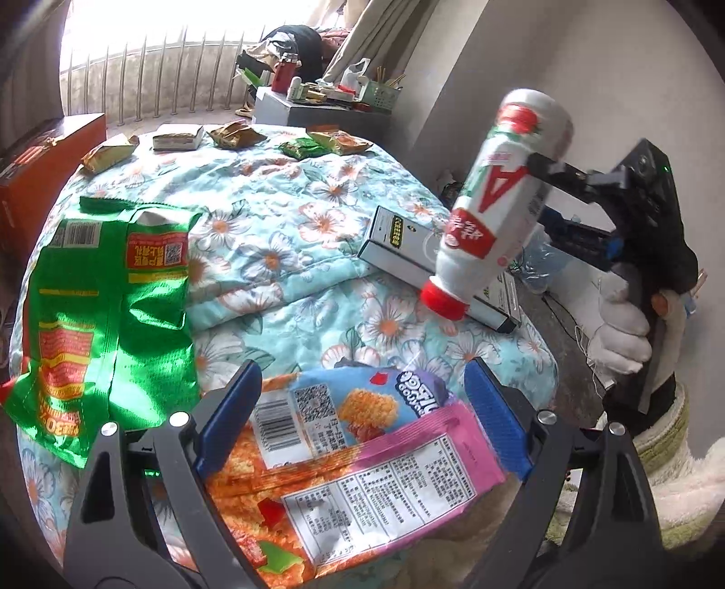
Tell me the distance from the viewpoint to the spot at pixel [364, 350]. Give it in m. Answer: 0.23 meters
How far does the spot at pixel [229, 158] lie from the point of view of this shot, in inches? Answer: 12 inches
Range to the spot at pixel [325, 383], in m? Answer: 0.18 meters
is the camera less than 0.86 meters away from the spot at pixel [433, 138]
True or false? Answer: False
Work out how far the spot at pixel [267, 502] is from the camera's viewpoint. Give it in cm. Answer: 12 centimeters
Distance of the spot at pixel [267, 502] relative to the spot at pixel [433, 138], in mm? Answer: 1577 millimeters
